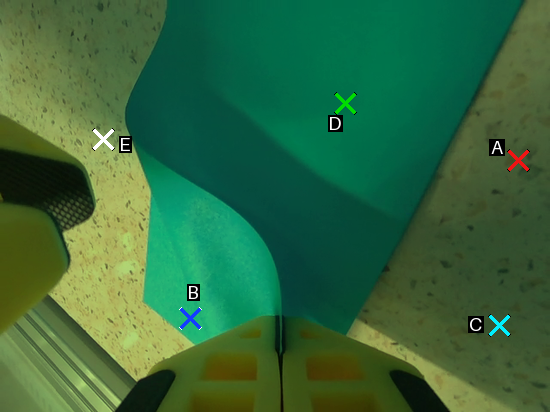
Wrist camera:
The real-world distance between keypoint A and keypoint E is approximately 14.9 cm.
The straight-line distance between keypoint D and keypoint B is 11.2 cm.
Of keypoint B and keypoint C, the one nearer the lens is keypoint C.
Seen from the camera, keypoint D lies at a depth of 8.4 cm.
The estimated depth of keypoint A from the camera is 6.9 cm.
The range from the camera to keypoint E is 14.7 cm.
